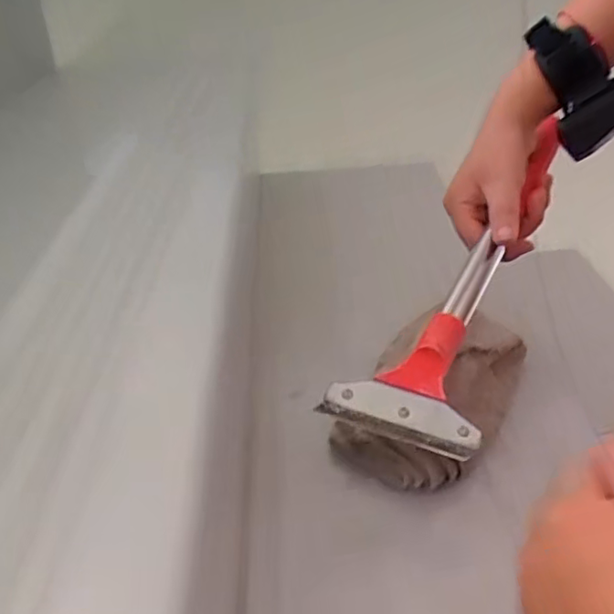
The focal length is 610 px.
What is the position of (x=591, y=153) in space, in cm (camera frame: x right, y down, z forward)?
(21.6, -11.7, 46.2)

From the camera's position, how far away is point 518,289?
55.6cm

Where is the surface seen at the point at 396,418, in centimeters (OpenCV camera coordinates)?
(5.4, 6.8, 37.2)

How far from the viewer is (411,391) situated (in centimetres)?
38.4

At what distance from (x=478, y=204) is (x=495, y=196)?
0.024 meters

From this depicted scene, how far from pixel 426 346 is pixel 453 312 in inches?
1.49

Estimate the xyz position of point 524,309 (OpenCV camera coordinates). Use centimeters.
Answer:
(20.2, 0.2, 56.7)

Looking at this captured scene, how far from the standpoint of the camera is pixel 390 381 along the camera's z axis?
389mm

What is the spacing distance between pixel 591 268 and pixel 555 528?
379 millimetres

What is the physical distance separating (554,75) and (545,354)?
0.261 m

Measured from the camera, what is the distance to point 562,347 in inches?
22.89

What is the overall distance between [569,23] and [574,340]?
285mm

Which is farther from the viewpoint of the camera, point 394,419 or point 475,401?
point 475,401

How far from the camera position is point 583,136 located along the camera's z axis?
0.462m

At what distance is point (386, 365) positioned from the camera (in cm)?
46.8

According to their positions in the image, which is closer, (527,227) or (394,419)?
(394,419)

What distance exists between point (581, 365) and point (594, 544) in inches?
16.13

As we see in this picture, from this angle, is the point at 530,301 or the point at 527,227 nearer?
the point at 527,227

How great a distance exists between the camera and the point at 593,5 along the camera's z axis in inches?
16.52

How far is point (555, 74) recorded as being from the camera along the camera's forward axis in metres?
0.443

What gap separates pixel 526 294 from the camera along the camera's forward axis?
1.838ft

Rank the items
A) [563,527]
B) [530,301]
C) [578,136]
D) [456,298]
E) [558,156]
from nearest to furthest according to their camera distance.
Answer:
1. [563,527]
2. [456,298]
3. [578,136]
4. [558,156]
5. [530,301]

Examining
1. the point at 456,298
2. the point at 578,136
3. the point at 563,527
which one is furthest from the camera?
the point at 578,136
